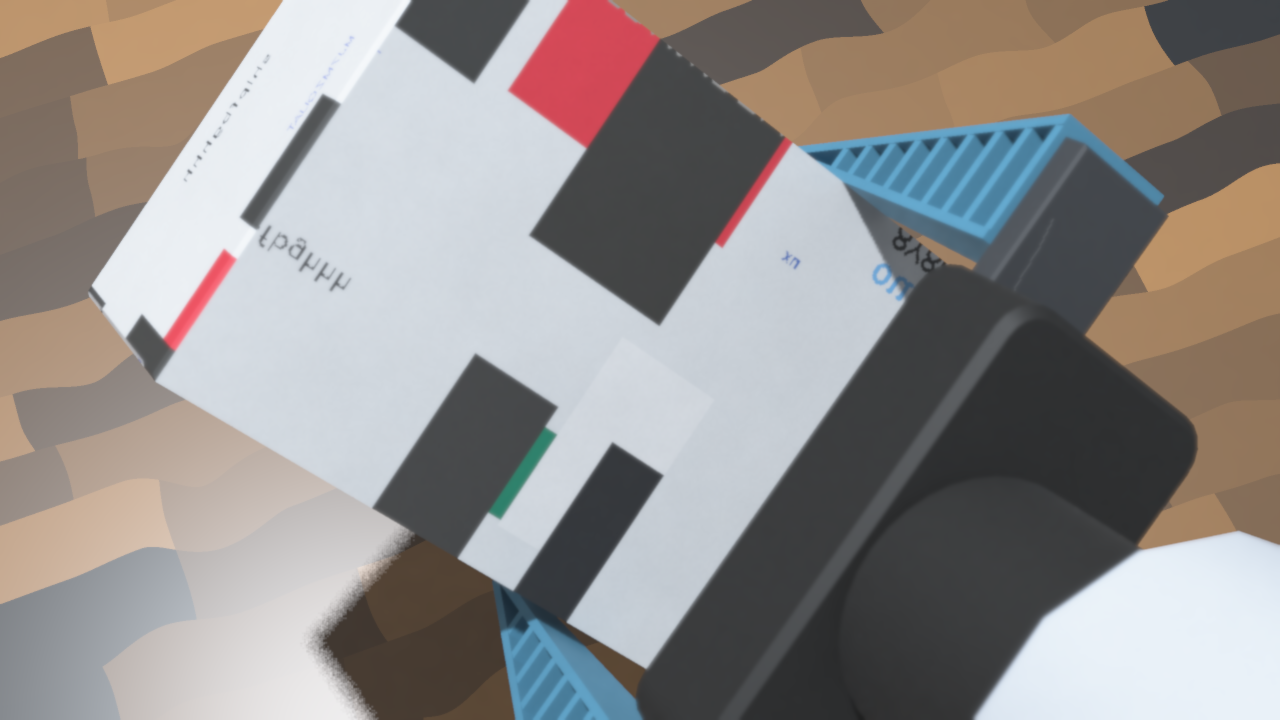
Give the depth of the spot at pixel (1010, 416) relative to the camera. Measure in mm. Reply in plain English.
Along the camera's viewing axis, the spot at pixel (1010, 416) is 283 millimetres out.
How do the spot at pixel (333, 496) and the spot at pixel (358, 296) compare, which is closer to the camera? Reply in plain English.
Measured from the camera, the closer of the spot at pixel (333, 496) and the spot at pixel (358, 296) is the spot at pixel (358, 296).
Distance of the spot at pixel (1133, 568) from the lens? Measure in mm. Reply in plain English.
Measured from the camera, the spot at pixel (1133, 568) is 233 millimetres away.
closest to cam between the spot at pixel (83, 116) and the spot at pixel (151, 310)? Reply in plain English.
When the spot at pixel (83, 116) and the spot at pixel (151, 310) are compared by distance to the camera, the closer is the spot at pixel (151, 310).
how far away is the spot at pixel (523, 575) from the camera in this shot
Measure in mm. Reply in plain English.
From where the picture was taken, the spot at pixel (523, 575) is about 354 millimetres away.
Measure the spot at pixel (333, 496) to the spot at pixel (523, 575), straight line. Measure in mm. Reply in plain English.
The direct distance between the spot at pixel (333, 496) and the spot at pixel (523, 575) works out to 168 millimetres.
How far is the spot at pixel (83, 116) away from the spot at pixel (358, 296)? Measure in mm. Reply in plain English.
A straight line from the spot at pixel (83, 116) to the spot at pixel (358, 296) would be 250 millimetres long.
